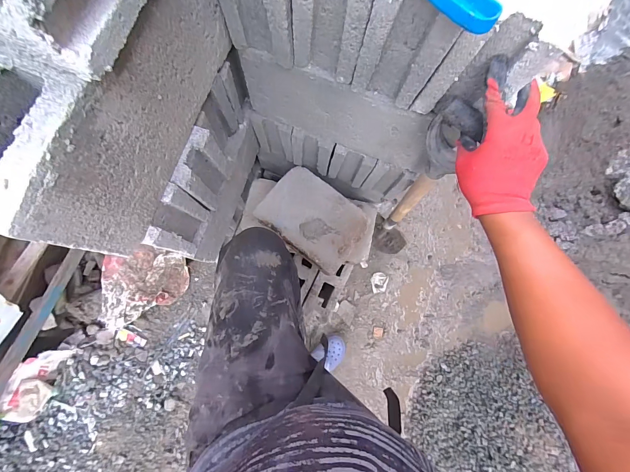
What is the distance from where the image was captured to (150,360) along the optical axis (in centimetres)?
119.5

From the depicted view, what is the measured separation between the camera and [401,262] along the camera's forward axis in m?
1.433

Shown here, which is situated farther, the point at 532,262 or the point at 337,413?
the point at 337,413

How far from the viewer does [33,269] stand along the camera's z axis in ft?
3.489

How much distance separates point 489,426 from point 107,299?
157.0cm

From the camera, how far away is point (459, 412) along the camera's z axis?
1256mm

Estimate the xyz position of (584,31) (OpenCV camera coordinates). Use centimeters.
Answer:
(122.2, -93.0, 137.1)

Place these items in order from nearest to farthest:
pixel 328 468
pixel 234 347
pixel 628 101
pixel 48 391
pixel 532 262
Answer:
pixel 328 468 < pixel 532 262 < pixel 234 347 < pixel 48 391 < pixel 628 101

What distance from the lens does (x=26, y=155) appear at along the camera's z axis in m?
0.235

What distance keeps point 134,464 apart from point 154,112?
1.405m

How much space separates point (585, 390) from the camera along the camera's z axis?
0.253m

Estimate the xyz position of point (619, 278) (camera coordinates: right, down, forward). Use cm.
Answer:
(135.3, 18.7, 134.3)

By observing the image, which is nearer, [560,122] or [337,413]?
[337,413]

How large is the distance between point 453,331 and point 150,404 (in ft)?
4.345

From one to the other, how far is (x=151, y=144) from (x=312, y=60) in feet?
0.888

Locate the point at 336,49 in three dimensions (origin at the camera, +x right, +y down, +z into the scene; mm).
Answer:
(29, -259, 418)

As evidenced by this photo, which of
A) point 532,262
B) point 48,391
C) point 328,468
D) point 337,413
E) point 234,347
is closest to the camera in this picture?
point 328,468

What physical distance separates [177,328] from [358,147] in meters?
1.079

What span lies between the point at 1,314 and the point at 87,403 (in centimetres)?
62.3

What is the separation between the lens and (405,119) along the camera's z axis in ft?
1.647

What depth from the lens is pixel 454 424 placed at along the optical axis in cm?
124.8

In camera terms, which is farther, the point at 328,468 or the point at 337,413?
the point at 337,413

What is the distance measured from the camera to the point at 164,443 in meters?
1.187
